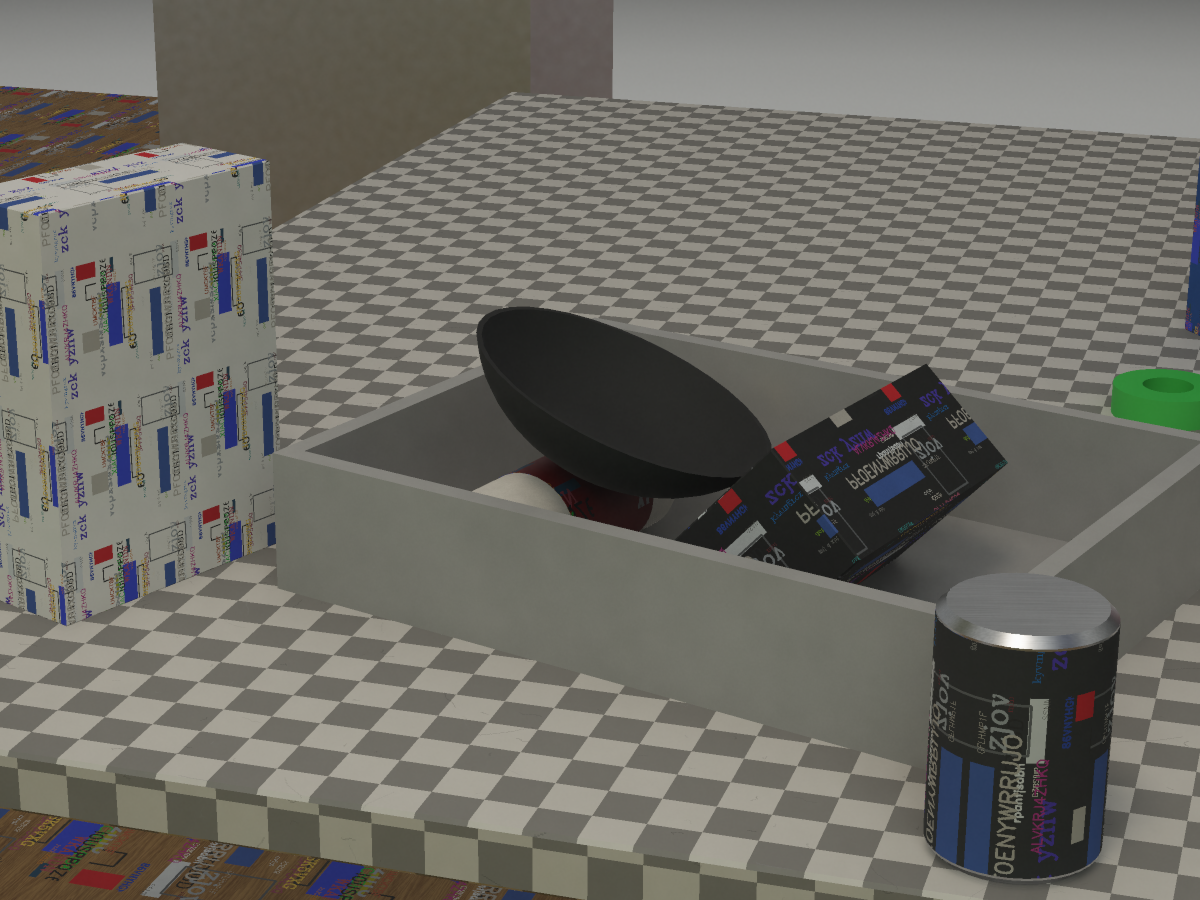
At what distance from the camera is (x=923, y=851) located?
3.441ft

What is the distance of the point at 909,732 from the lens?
1.119 m

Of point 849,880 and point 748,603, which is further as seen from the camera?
point 748,603

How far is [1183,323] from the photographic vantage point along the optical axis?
70.41 inches

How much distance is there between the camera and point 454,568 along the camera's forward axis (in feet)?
4.074

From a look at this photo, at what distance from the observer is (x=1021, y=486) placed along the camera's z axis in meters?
1.383

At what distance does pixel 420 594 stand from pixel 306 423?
13.12 inches

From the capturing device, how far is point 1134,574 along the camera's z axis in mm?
1230

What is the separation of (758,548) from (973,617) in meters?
0.208

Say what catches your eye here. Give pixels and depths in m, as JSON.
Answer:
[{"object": "bowl", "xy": [616, 405], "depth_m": 1.366}]

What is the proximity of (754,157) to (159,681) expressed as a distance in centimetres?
119.6

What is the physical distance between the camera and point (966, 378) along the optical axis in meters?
1.663

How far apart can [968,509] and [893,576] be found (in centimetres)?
9.9

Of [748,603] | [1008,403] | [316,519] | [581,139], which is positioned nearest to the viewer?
[748,603]

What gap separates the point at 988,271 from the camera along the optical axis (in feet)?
6.291

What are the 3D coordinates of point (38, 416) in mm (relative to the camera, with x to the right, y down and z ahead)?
(-275, -16, 1234)

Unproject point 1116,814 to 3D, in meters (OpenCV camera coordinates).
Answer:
(0.222, 0.157, 1.081)

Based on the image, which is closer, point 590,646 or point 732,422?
point 590,646
